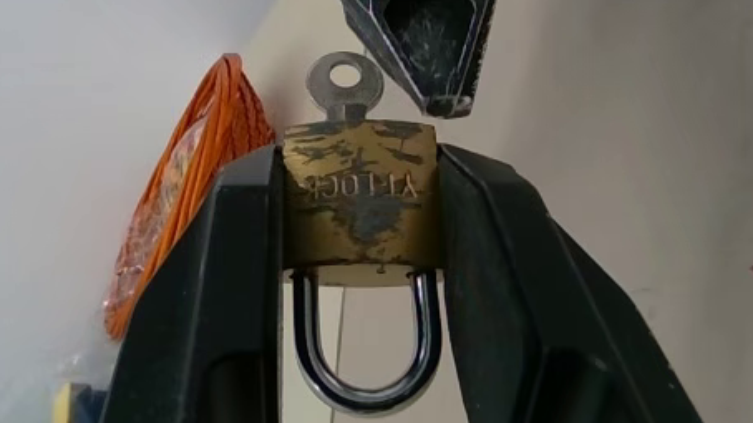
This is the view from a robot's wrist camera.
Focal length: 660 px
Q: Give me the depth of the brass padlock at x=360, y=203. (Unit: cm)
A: The brass padlock at x=360, y=203 sits about 9.1 centimetres away.
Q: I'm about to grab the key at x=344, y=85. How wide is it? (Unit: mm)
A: It's about 12 millimetres across.
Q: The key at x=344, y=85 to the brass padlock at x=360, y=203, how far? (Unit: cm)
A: The distance is about 2.3 centimetres.
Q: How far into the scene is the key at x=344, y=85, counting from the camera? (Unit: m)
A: About 0.107 metres from the camera.
